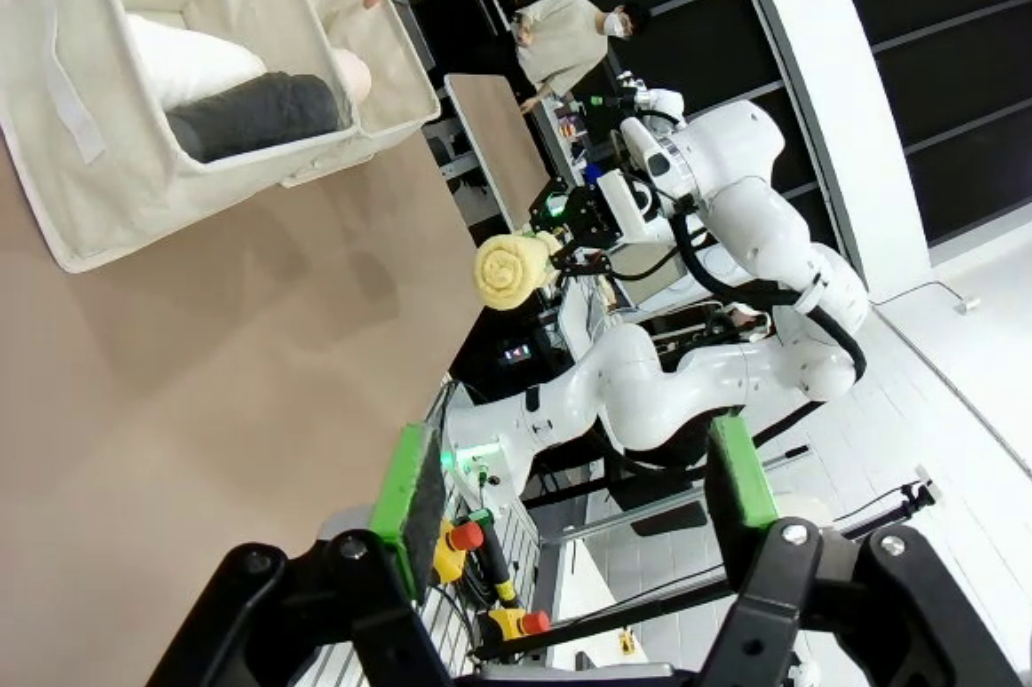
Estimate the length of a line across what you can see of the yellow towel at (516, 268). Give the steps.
Real size ≈ 7.7 cm
Endpoints: (515, 234), (518, 303)
Apparent size = √((518 − 515)² + (303 − 234)²) = 69 px
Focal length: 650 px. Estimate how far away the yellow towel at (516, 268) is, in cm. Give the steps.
Depth = focal length × real size ÷ apparent size = 650 × 7.7 ÷ 69 = 72.5 cm
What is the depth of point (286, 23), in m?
0.538
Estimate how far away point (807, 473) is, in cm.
316.2
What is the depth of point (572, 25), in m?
3.296
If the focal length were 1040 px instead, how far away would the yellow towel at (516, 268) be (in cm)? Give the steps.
Depth = focal length × real size ÷ apparent size = 1040 × 7.7 ÷ 69 = 116.1 cm
